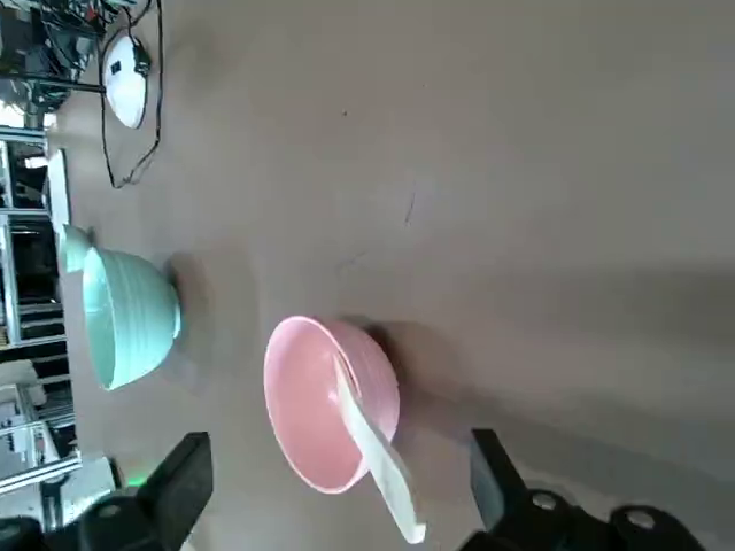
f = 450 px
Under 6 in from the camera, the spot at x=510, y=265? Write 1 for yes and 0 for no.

0

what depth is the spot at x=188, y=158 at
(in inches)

22.8 in.

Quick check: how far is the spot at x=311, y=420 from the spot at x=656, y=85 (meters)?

0.300 m.

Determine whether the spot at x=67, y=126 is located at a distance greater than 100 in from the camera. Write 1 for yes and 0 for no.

0

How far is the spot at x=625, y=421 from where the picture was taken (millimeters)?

205 mm.

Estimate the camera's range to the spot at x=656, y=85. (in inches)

7.3 in.

